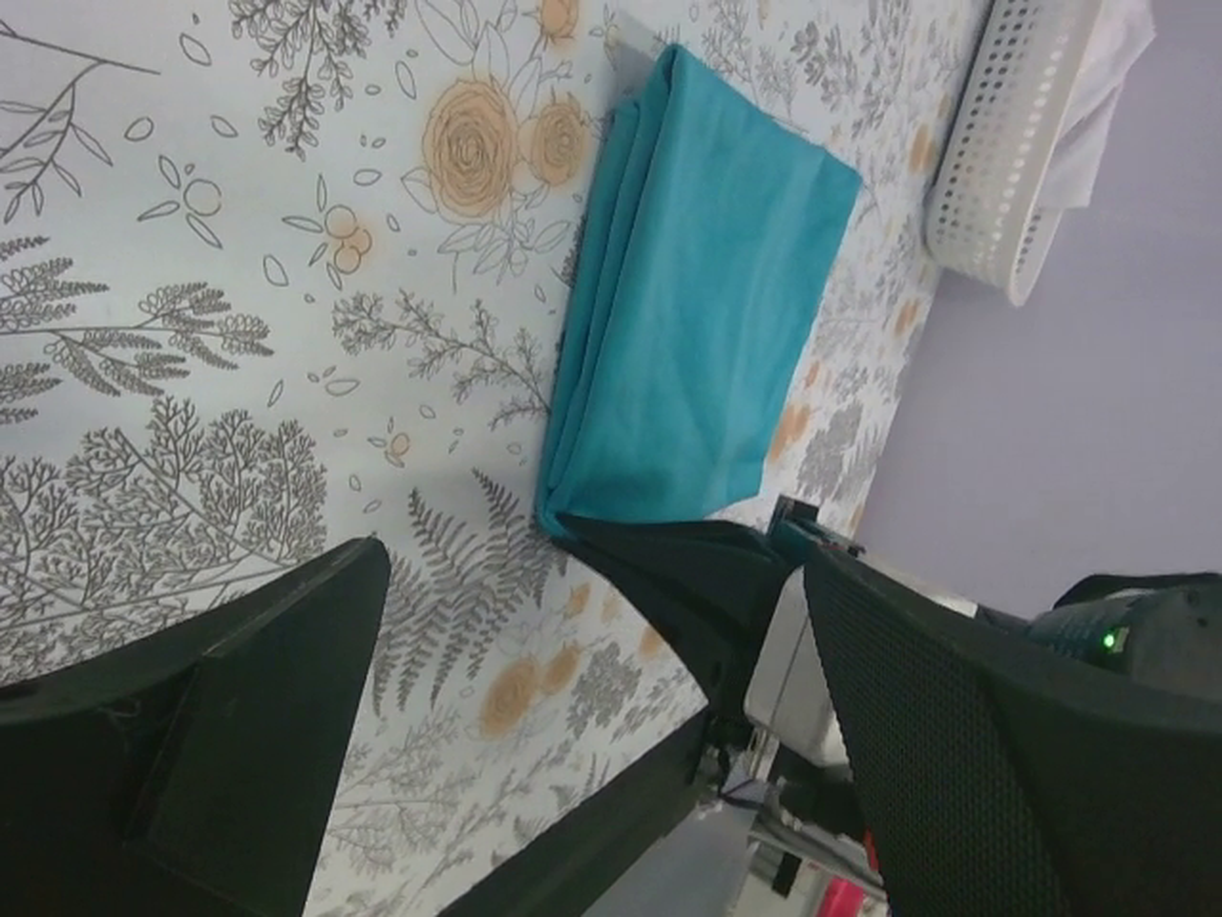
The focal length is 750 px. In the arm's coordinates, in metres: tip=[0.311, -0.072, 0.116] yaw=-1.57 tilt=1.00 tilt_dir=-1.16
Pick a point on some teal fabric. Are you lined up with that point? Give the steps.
Teal fabric: at (718, 214)
Going straight down, the gripper lands at: (278, 418)
Offset right in the picture: about 0.207 m
Offset up in the picture: about 0.020 m
Picture right, in the arm's axes = (cos(yaw), sin(yaw)) = (cos(-1.57), sin(-1.57)) = (0.001, -1.000)
Picture up, in the arm's axes = (-sin(yaw), cos(yaw)) = (1.000, 0.001)
Move = offset right * picture right + offset up * picture up = 0.207 * (0.001, -1.000) + 0.020 * (1.000, 0.001) = (0.020, -0.207) m
New position = tip + move = (0.311, -0.072) + (0.020, -0.207) = (0.331, -0.279) m
Distance to move = sqrt(0.020^2 + (-0.207)^2) = 0.208 m
Lined up (within 0.02 m)? 0.208 >= 0.02, so no
